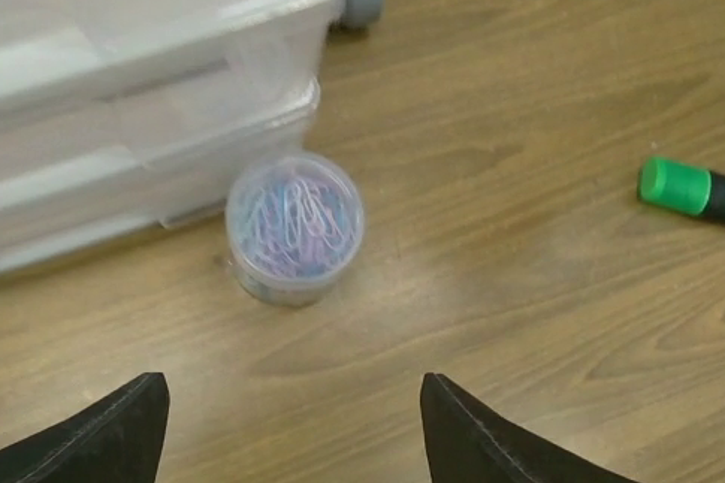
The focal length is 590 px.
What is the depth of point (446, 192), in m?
0.314
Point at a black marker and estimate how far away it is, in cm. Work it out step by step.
Location: (697, 193)
Edges: (712, 220), (724, 177)
Size in pixels = √((724 - 712)² + (220 - 177)²) = 45 px
True size ≈ 2.4 cm
Distance from the camera = focal length · true size / size in pixels = 590 · 2.4 / 45 = 31.5 cm
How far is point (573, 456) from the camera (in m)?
0.093
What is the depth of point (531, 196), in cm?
32.1
